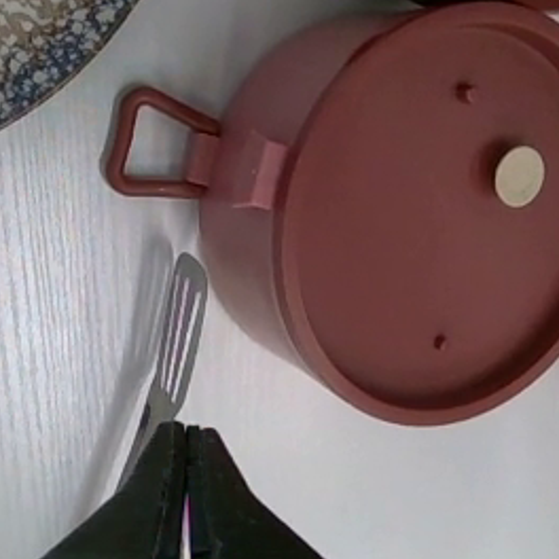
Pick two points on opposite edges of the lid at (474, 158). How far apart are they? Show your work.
Physical span: about 14.1 cm
Endpoints: (356, 403), (543, 16)
Span in the image = sqrt((543 - 356)^2 + (403 - 16)^2) = 430 px
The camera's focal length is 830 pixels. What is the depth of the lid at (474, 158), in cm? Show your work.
Depth = focal length * physical span / span in the image = 830 * 14.1 / 430 = 27.2 cm
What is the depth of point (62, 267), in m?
0.302
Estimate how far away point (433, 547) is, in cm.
41.8
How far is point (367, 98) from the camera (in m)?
0.259
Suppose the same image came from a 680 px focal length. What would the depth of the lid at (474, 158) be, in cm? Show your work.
Depth = focal length * physical span / span in the image = 680 * 14.1 / 430 = 22.3 cm
